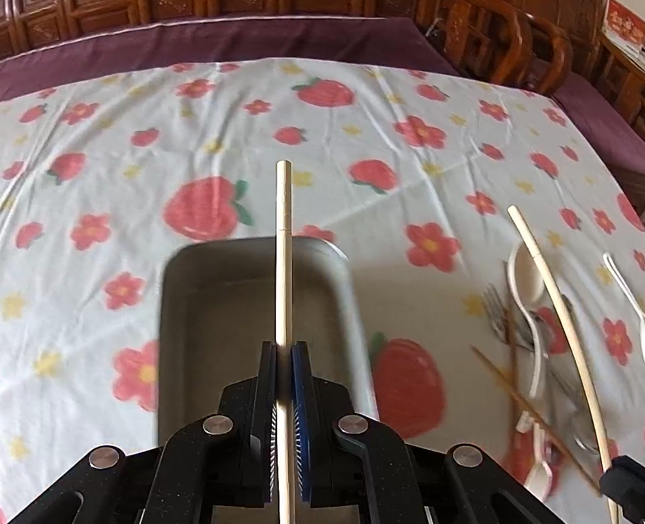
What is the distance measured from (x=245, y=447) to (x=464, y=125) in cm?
49.7

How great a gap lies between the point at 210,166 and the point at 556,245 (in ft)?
1.27

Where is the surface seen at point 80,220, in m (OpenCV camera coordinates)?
(-0.232, -0.041, 0.299)

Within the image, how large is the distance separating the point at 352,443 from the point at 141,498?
5.0cm

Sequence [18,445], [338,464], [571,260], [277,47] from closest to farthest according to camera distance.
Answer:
1. [338,464]
2. [18,445]
3. [571,260]
4. [277,47]

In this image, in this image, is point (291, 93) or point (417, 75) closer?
point (291, 93)

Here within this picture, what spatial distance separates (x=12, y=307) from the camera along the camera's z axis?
0.24m

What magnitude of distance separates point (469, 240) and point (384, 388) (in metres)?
0.17

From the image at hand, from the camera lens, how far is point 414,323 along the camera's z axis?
283 mm

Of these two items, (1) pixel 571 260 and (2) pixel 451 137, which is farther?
(2) pixel 451 137

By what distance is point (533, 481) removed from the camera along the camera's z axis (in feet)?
0.66

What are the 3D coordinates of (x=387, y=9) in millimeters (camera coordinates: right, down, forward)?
(229, -796, 956)

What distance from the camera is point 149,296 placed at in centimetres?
26.7

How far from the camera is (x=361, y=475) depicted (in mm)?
73

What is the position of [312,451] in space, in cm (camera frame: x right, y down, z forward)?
(-0.1, 4.4, 7.7)

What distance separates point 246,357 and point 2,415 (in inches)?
8.32

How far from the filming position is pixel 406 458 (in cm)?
7.2

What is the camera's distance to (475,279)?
314 millimetres

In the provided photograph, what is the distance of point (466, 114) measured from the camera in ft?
1.57

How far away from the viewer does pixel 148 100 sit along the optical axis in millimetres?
417

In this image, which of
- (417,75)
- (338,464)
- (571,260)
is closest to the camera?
(338,464)

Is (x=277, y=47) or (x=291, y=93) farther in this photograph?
(x=277, y=47)

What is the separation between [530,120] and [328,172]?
1.320 ft
